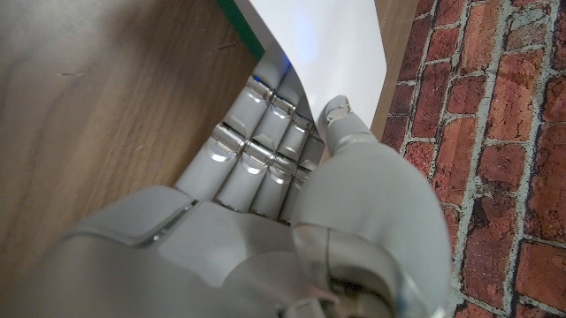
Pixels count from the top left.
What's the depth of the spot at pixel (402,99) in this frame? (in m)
approx. 0.529 meters
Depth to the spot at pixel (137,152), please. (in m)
approx. 0.151 meters
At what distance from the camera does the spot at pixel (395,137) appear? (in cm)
approx. 51.4 centimeters
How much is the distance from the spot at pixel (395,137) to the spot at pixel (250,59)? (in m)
approx. 0.446 meters
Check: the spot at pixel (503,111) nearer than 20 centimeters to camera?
no
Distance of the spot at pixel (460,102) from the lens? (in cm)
approx. 44.7 centimeters
